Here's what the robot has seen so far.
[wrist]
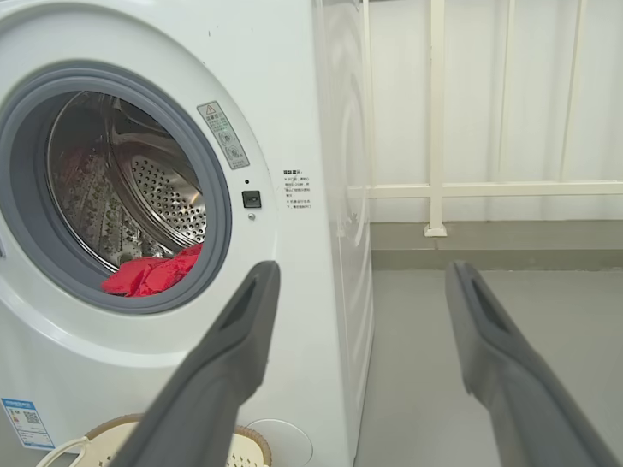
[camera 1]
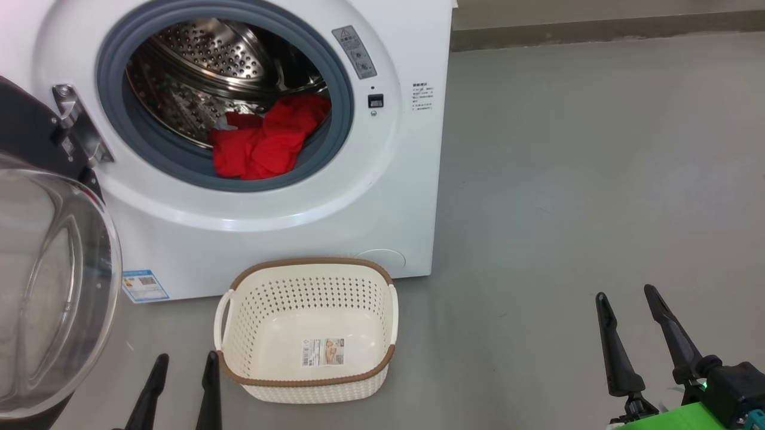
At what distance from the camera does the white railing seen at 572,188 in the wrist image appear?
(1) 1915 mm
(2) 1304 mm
(2)
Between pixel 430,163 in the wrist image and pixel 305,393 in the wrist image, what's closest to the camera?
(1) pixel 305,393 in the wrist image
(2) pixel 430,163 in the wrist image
(1)
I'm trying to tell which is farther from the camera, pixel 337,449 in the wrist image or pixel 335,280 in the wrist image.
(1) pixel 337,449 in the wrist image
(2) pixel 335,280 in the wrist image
(1)
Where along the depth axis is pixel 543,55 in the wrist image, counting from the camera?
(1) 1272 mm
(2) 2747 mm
(1)
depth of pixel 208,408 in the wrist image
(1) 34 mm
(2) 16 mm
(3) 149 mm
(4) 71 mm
(4)
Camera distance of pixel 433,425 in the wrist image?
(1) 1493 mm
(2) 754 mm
(2)
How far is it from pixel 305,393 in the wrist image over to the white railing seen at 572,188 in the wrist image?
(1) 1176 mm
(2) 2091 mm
(1)
